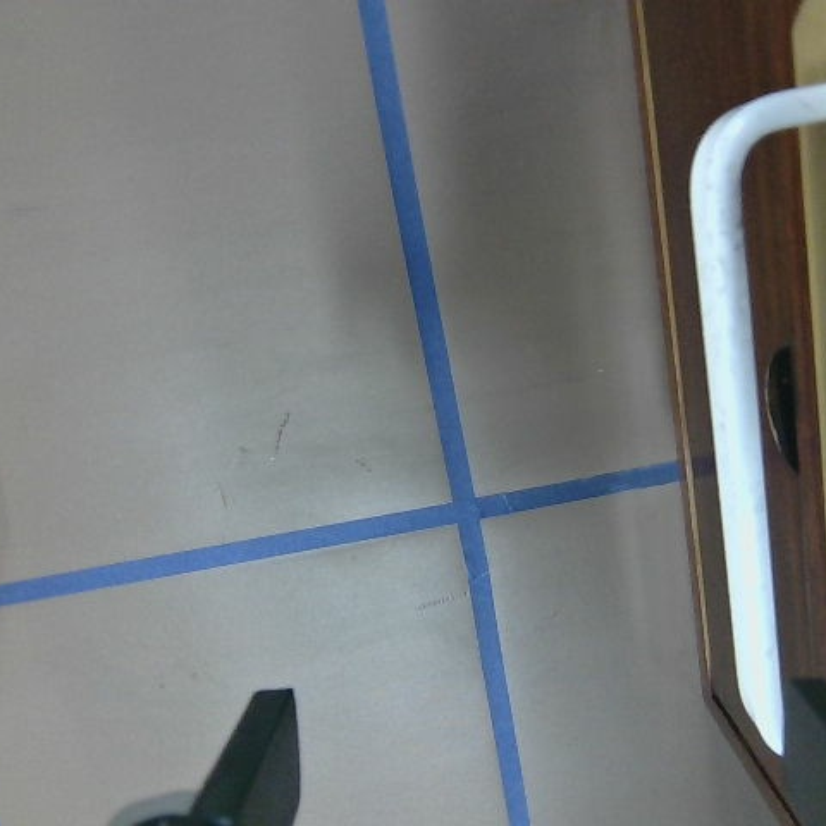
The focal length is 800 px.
[request] How far forward is the drawer located at (775, 258), measured from the fingertips along where the gripper points, in millimeters? No need to be exact. Don't use digits.
[reply] Fifty-nine millimetres
[request] Is the target, the drawer located at (775, 258), left or right of where the fingers are?
[reply] Right
[request] Vertical misalignment, gripper frame, to the drawer located at (775, 258): how much and which way, in millimeters? No need to be exact. Don't use digits.
[reply] Up: ninety-two millimetres
